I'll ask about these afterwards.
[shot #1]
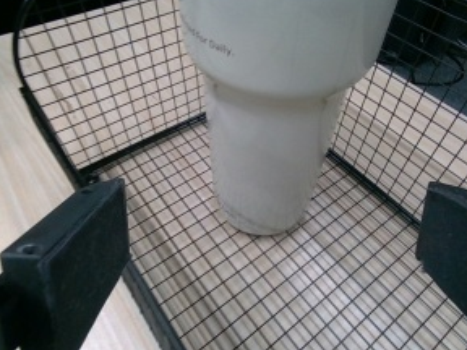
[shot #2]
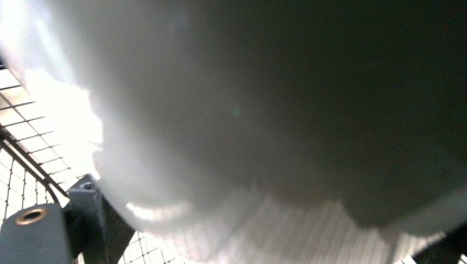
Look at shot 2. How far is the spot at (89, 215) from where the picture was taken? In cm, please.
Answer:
6.3 cm or so.
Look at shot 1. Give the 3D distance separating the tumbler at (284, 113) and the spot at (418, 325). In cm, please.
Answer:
Looks like 17.7 cm.
